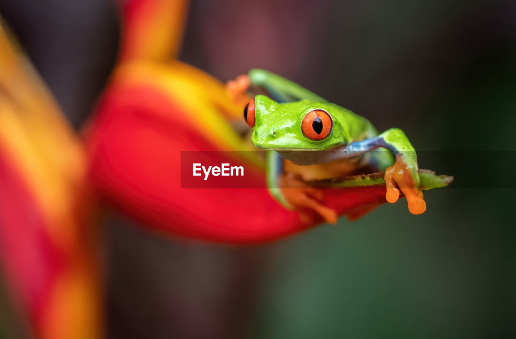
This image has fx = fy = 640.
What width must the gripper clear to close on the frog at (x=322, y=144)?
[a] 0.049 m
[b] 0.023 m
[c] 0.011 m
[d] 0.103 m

b

